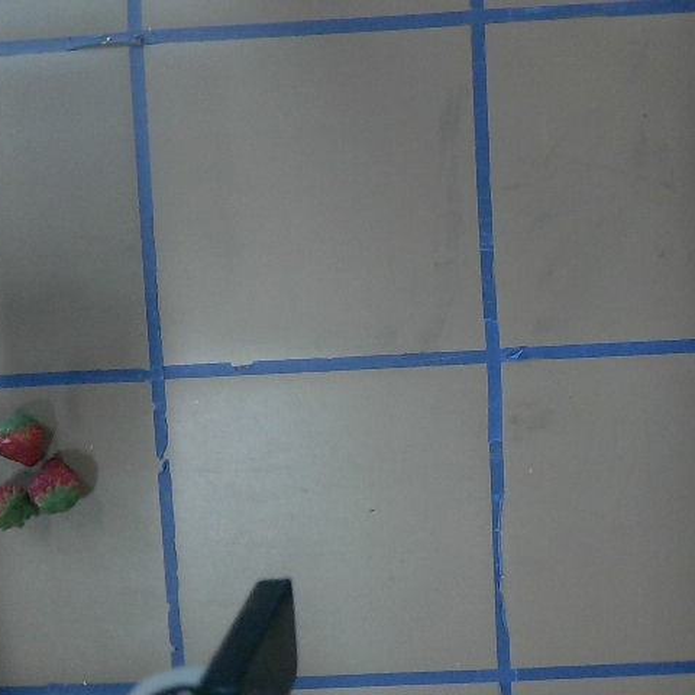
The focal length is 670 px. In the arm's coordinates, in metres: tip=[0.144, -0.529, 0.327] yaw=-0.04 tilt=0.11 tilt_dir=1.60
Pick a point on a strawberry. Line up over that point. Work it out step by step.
Strawberry: at (22, 440)
Spot straight below the gripper: (469, 429)
Error right in the image ≈ -0.311 m
Error up in the image ≈ 0.001 m
Image right, in the arm's axes = (cos(yaw), sin(yaw)) = (cos(-0.04), sin(-0.04)) = (0.999, -0.040)
Image up, in the arm's axes = (-sin(yaw), cos(yaw)) = (0.040, 0.999)
Move = error right * image right + error up * image up = -0.311 * (0.999, -0.040) + 0.001 * (0.040, 0.999) = (-0.311, 0.013) m
Goal = tip + move = (0.144, -0.529) + (-0.311, 0.013) = (-0.167, -0.516) m
Distance to move = sqrt((-0.311)^2 + 0.013^2) = 0.311 m
Lined up before the move (within 0.02 m)? 0.311 >= 0.02, so no
